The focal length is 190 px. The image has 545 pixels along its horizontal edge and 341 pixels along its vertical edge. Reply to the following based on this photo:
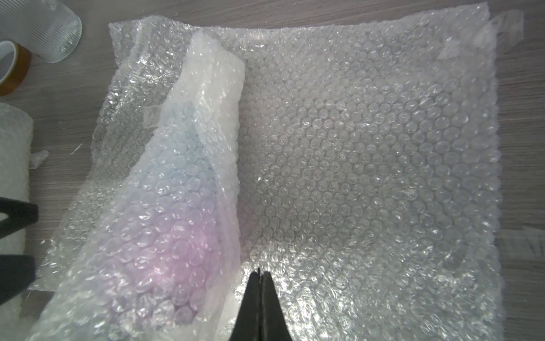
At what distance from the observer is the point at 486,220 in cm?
14.0

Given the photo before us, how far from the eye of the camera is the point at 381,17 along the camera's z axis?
0.192m

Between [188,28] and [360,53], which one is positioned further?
[188,28]

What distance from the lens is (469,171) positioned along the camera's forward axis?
14.7 centimetres

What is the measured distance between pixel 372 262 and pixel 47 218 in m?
0.387

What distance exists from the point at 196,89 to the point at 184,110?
0.067 feet

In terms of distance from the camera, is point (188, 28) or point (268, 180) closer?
point (268, 180)

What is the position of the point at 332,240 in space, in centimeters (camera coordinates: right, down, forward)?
(6.0, 5.6, 16.7)

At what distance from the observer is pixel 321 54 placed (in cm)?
19.9

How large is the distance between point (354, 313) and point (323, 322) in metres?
0.026

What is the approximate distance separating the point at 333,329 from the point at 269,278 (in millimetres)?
114

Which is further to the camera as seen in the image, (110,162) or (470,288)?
(110,162)

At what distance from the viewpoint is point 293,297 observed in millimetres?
166

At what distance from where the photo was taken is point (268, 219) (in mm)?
182

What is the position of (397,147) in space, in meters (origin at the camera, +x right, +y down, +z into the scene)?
(0.114, -0.019, 0.163)

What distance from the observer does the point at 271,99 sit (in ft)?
0.662

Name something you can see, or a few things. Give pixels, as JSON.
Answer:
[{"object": "ribbed glass jar", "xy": [44, 32]}, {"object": "tape roll", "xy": [11, 64]}]

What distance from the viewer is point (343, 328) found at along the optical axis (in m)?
0.153
